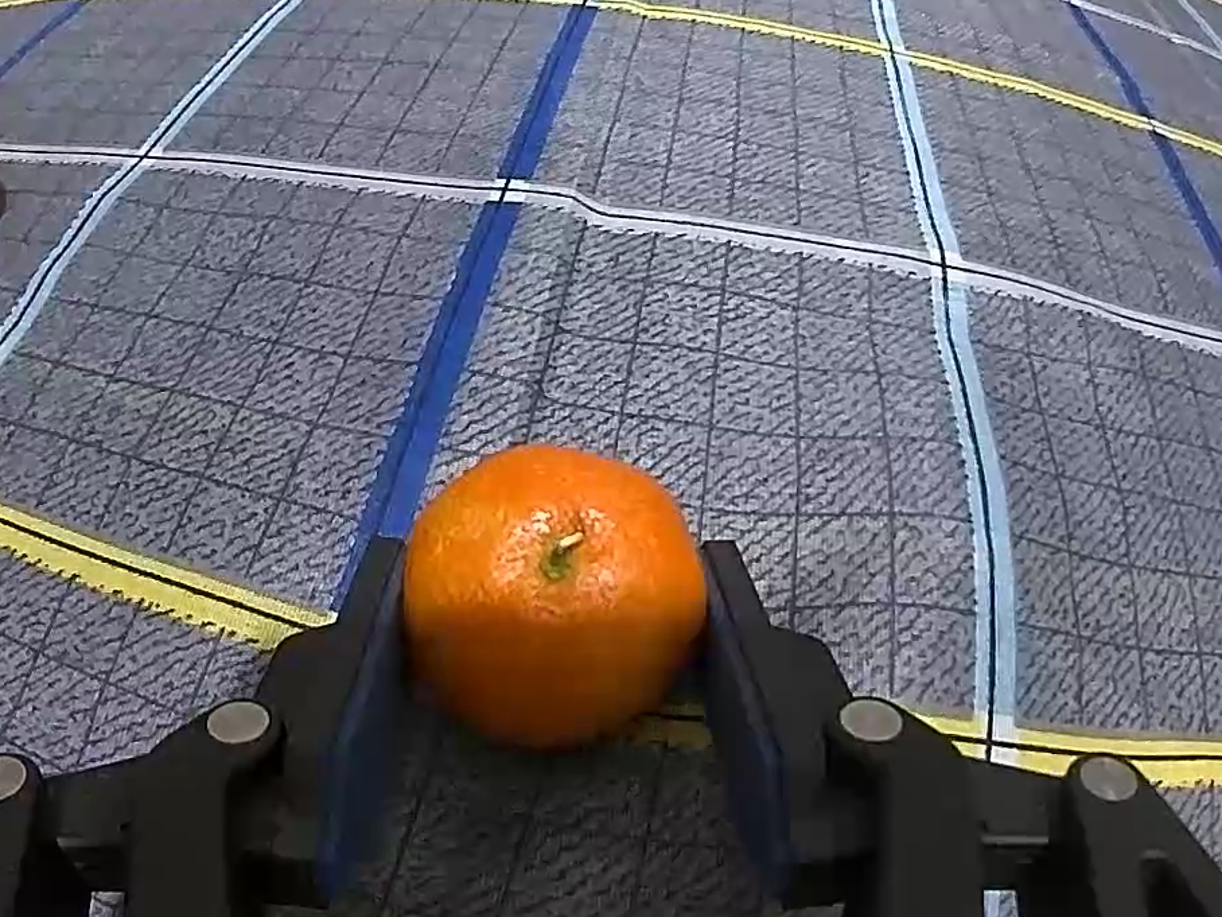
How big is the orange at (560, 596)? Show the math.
Actual size ≈ 3.8 cm
Opposite edges: (403, 596), (704, 596)
Size in pixels = 704 − 403 = 301 px
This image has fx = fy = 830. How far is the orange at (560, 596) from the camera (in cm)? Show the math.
Depth = focal length × actual size / size in pixels = 830 × 3.8 / 301 = 10.5 cm
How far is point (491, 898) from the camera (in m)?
0.094
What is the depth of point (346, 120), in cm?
21.3
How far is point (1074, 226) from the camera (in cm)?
18.8
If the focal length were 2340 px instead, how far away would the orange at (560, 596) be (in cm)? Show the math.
Depth = focal length × actual size / size in pixels = 2340 × 3.8 / 301 = 29.5 cm
